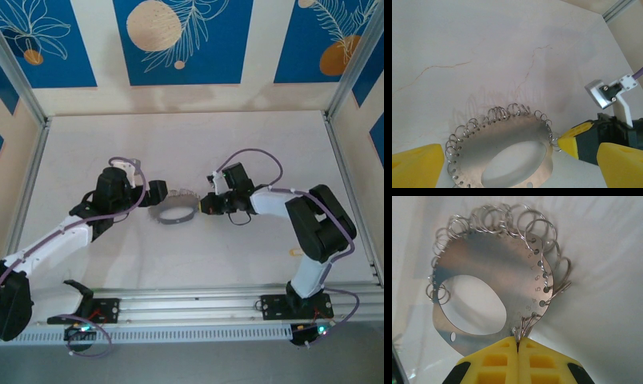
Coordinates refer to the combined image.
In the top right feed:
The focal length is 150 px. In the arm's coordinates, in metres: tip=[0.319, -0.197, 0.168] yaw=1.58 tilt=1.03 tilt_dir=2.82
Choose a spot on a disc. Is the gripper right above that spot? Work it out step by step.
Disc: at (509, 135)
Where the gripper would land: (467, 165)
Error right in the picture ≈ 0.061 m
Error up in the picture ≈ 0.048 m
Picture right, in the arm's axes = (cos(yaw), sin(yaw)) = (cos(1.58), sin(1.58)) = (-0.009, 1.000)
Picture up, in the arm's axes = (-sin(yaw), cos(yaw)) = (-1.000, -0.009)
Move = error right × picture right + error up × picture up = 0.061 × (-0.009, 1.000) + 0.048 × (-1.000, -0.009) = (-0.049, 0.061) m
New position = tip + move = (0.319, -0.197) + (-0.049, 0.061) = (0.270, -0.136) m
Distance to move = √((-0.049)² + 0.061²) = 0.078 m
Lined up (within 0.02 m)? 0.078 ≥ 0.02, so no
